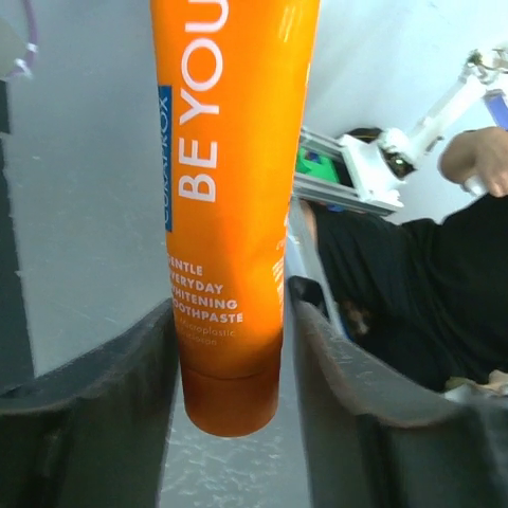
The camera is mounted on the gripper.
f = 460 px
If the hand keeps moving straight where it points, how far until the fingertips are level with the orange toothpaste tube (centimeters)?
0.6 centimeters
